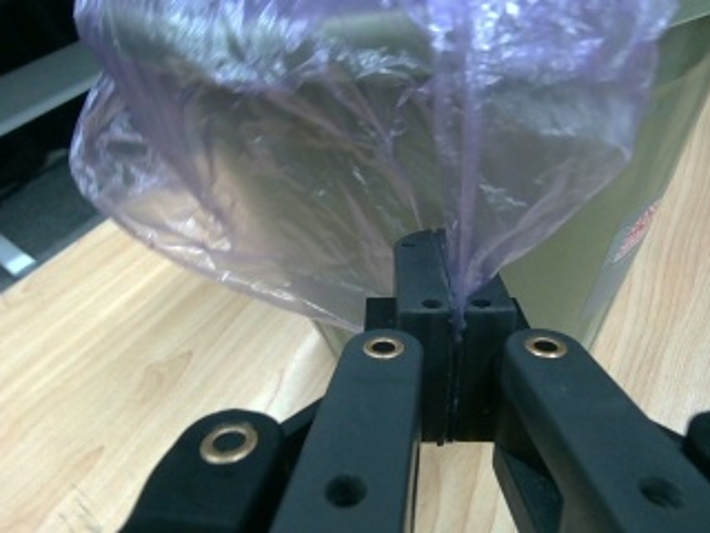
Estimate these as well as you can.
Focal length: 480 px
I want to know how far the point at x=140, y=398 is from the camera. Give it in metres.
Around 0.287 m.
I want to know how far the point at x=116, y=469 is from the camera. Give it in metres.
Around 0.258 m.
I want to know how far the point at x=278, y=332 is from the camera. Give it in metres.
Around 0.301 m.
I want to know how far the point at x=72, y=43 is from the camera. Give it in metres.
Around 1.821 m.
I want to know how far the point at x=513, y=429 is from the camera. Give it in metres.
Around 0.076 m.
